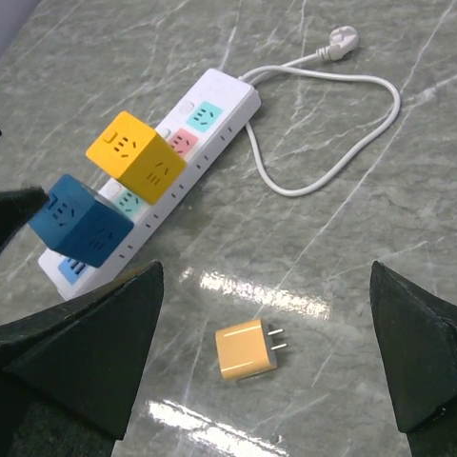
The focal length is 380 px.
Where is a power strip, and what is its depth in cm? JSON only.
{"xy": [218, 94], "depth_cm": 42.7}
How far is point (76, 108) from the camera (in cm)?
54.9
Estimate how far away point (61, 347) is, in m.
0.083
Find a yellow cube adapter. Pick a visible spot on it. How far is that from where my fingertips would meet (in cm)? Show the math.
Where the fingertips would meet: pixel (264, 273), depth ≈ 14.9 cm
Yellow cube adapter: pixel (129, 151), depth ≈ 34.9 cm
Forward = object depth - fingertip depth = 34.9 - 14.9 = 20.0 cm
Right of the fingertips ≈ -13.2 cm
Down from the fingertips ≈ -8.8 cm
Straight-line distance = √(forward² + right² + down²) = √(20.0² + (-13.2)² + (-8.8)²) = 25.5 cm
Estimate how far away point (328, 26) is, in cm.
47.7
